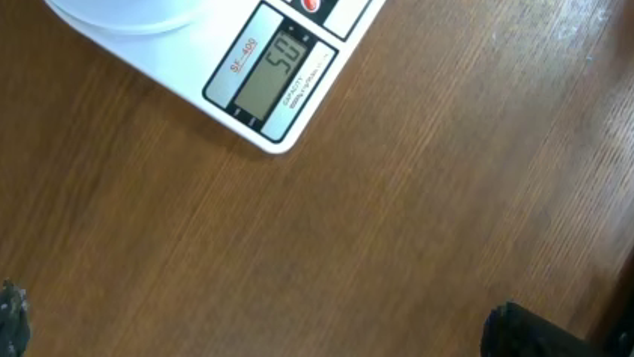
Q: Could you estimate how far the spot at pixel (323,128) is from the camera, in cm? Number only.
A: 30.8
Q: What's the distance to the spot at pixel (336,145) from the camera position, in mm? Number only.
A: 308
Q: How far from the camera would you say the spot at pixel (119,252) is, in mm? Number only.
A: 297
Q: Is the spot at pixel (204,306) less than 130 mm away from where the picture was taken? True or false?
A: false
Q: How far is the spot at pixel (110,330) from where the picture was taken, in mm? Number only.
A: 296
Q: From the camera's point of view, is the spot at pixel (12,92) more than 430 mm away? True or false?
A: false
